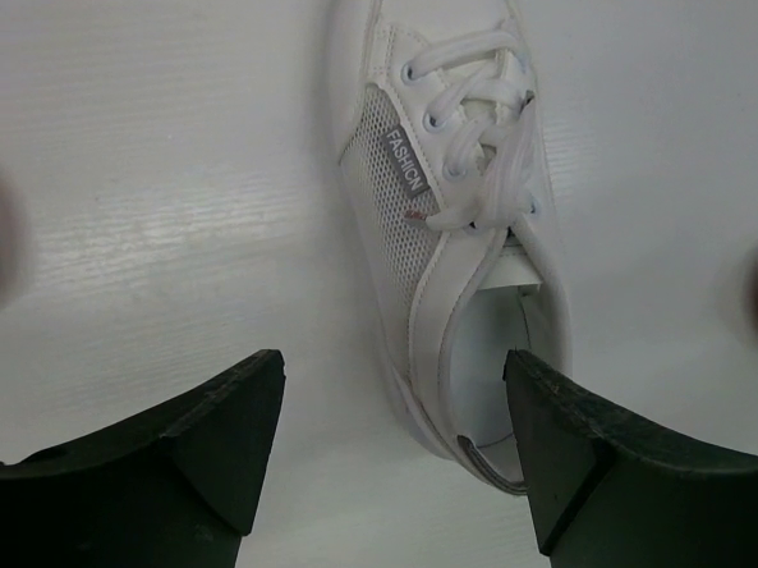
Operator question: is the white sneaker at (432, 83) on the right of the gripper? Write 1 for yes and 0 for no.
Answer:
1
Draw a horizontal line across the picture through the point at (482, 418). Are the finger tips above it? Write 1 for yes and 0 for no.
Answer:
1
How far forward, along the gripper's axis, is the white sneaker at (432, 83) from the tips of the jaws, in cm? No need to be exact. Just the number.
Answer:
9
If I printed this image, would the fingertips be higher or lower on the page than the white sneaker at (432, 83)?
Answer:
lower
